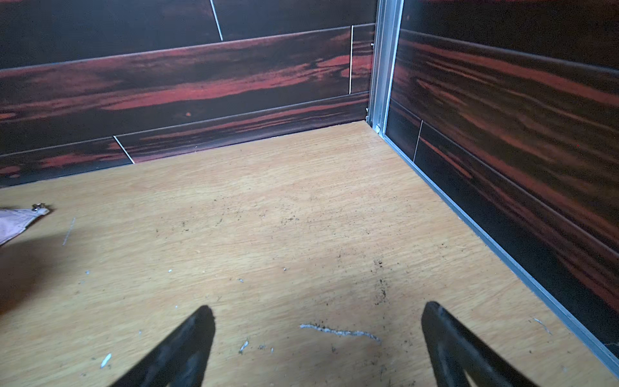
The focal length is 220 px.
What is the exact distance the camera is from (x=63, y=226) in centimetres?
28.8

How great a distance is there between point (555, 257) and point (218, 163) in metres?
0.448

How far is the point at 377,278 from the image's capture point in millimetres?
207

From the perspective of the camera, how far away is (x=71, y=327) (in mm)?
193

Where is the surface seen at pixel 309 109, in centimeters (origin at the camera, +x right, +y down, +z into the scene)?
(-1.3, -16.1, 45.2)

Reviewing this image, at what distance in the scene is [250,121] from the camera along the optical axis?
1.423 ft

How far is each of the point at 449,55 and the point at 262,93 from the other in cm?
30.4

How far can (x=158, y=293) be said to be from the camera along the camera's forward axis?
210mm

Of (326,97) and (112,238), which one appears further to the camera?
(326,97)

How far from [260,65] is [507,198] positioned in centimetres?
40.5

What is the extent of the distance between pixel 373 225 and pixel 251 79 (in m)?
0.321

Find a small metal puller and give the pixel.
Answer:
(40, 206)

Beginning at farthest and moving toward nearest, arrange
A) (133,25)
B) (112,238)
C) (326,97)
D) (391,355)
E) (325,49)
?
1. (326,97)
2. (325,49)
3. (133,25)
4. (112,238)
5. (391,355)

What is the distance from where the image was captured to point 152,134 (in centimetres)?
40.2

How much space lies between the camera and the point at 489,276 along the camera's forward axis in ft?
0.659

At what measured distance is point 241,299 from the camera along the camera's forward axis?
201 mm

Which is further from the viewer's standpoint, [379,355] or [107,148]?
[107,148]

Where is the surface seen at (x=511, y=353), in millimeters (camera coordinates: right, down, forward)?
(144, 112, 159)
